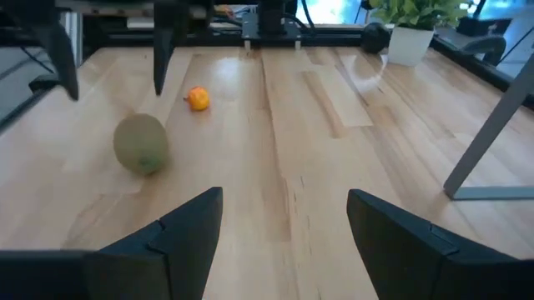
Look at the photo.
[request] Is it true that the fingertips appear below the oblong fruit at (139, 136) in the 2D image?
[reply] Yes.
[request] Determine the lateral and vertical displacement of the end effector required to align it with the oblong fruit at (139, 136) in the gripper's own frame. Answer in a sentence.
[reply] In the end effector's frame, pointing the fingers straight at the oblong fruit at (139, 136) calls for a shift of 12.8 cm left and 2.0 cm down.
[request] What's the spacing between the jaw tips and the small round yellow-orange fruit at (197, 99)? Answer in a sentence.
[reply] The small round yellow-orange fruit at (197, 99) sits 28.9 cm from the gripper's fingertips.
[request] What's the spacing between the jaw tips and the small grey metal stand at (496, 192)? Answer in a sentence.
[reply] The small grey metal stand at (496, 192) sits 27.1 cm from the gripper's fingertips.
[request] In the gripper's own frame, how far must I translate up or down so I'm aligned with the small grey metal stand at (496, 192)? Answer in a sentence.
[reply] The gripper's vertical error to the small grey metal stand at (496, 192), expressed in its own frame, is 7.7 cm down.
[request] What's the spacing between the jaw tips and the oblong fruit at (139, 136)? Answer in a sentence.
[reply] The oblong fruit at (139, 136) sits 19.7 cm from the gripper's fingertips.
